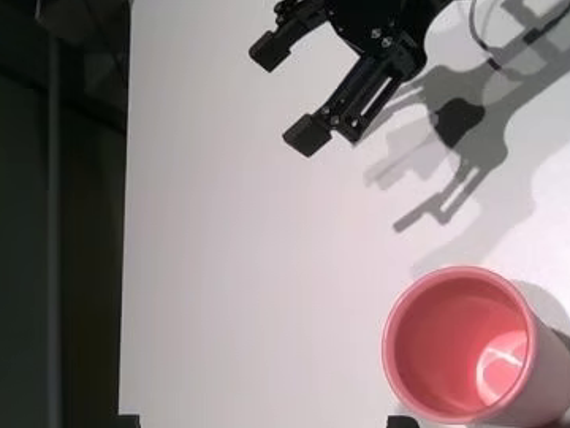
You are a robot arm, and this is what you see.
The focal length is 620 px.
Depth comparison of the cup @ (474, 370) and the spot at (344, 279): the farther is the spot at (344, 279).
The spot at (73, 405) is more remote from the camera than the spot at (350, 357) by 25.9in.
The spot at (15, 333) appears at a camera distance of 40.4in.
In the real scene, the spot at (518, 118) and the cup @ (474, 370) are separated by 5.9in, point to point.
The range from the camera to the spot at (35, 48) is 58.7in.
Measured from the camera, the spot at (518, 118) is 14.9in away.
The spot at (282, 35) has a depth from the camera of 14.5in.
